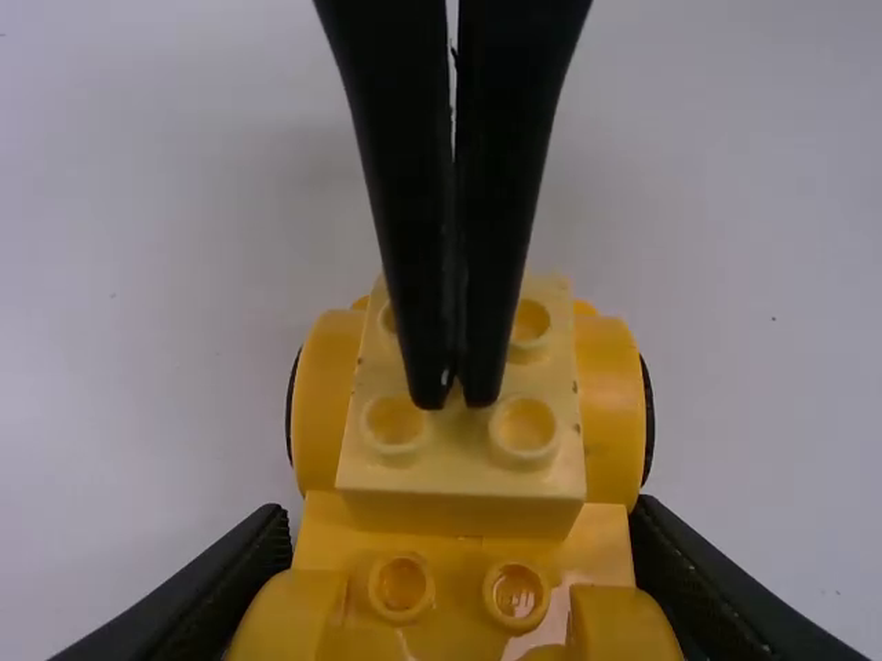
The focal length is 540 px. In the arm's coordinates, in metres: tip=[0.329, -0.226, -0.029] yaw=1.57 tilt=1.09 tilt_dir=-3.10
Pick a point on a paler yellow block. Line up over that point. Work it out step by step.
Paler yellow block: at (462, 462)
Where the gripper would land: (455, 530)
Gap right in the picture ≈ 0.003 m
Gap up in the picture ≈ -0.001 m
Picture right, in the arm's axes = (cos(yaw), sin(yaw)) = (cos(1.57), sin(1.57)) = (0.001, 1.000)
Picture up, in the arm's axes = (-sin(yaw), cos(yaw)) = (-1.000, 0.001)
Move = gap right * picture right + gap up * picture up = 0.003 * (0.001, 1.000) + (-0.001) * (-1.000, 0.001) = (0.001, 0.003) m
Goal = tip + move = (0.329, -0.226) + (0.001, 0.003) = (0.330, -0.223) m
Length of the move = sqrt(0.001^2 + 0.003^2) = 0.003 m
Lined up before the move (within 0.02 m)? 0.003 < 0.02, so yes
